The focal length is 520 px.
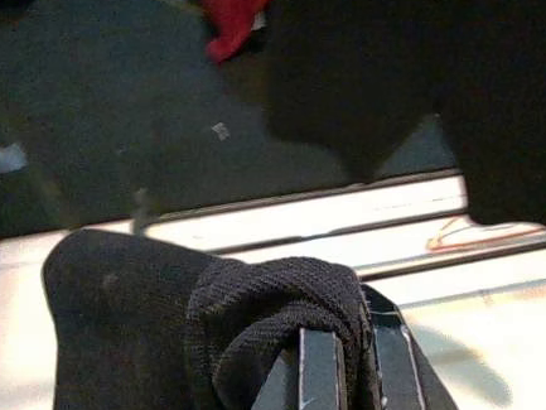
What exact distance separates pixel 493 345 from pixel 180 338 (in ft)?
2.93

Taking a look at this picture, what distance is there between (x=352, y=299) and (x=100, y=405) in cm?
9.4

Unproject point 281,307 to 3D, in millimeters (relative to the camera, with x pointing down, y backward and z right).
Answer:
(18, -90, 2)

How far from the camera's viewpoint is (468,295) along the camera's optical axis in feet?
3.13

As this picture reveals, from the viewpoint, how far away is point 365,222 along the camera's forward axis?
1103mm

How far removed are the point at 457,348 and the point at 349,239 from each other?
0.31m

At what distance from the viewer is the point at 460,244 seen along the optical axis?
1041 mm

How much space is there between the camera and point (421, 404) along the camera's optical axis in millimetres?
68

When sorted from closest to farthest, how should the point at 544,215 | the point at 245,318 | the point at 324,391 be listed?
the point at 324,391
the point at 245,318
the point at 544,215

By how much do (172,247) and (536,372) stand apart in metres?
0.89

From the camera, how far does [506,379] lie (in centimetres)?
83.4

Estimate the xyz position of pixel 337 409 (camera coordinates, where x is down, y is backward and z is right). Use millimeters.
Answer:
(27, -65, 8)

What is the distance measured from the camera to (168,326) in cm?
12.1

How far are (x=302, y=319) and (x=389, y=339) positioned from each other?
0.01 m

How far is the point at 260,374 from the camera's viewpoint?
0.294 ft

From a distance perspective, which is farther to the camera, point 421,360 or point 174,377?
point 174,377

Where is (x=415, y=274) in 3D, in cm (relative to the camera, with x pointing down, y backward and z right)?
(12.9, -93.5, 26.4)

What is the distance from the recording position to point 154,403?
128 millimetres

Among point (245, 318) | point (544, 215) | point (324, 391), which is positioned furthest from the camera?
point (544, 215)

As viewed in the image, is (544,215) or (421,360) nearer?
(421,360)

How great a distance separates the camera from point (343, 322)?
0.269 feet

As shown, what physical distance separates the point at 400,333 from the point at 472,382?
86.4cm

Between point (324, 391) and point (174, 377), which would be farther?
point (174, 377)
